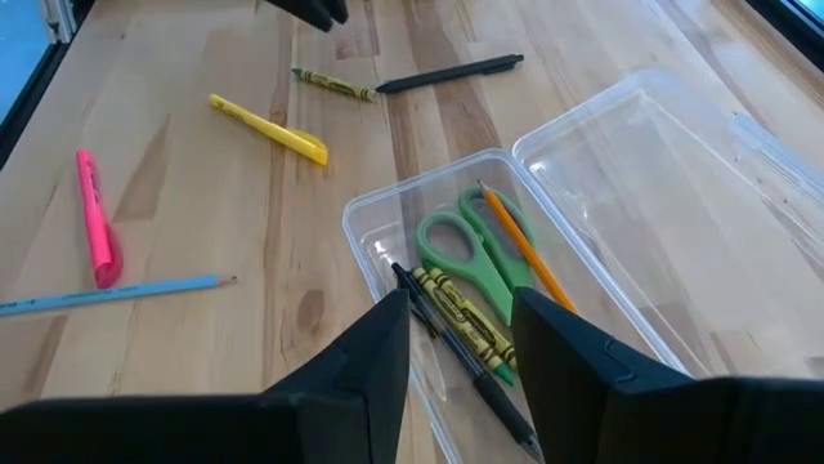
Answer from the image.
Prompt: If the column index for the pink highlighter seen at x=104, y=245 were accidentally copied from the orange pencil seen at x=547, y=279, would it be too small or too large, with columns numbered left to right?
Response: too large

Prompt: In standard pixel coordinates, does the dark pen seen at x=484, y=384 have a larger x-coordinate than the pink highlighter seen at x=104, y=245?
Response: yes

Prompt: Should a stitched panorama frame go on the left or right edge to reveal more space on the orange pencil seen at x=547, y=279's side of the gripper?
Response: right

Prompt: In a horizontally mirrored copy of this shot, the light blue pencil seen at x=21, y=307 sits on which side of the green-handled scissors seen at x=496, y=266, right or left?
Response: right

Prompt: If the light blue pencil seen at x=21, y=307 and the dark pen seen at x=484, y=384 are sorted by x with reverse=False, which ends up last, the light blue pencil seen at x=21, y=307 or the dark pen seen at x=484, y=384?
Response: the dark pen

